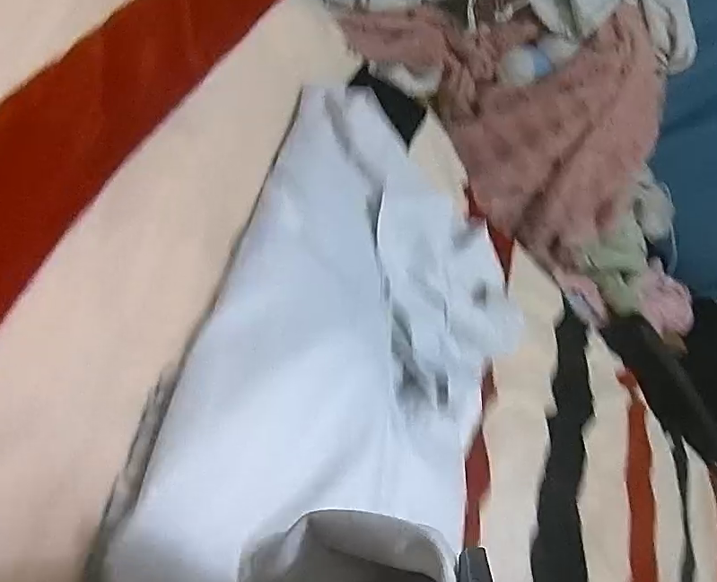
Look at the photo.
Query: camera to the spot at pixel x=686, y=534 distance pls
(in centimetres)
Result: Roughly 92 centimetres from the viewpoint.
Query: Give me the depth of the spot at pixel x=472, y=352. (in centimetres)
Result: Around 59 centimetres.
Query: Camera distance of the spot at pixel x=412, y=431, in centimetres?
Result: About 47 centimetres from the camera.
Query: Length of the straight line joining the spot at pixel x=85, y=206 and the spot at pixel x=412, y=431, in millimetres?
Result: I'd say 268 millimetres.
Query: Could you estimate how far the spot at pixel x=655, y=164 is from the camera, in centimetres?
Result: 182 centimetres, roughly.
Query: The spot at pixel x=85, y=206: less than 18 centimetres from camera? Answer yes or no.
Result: No
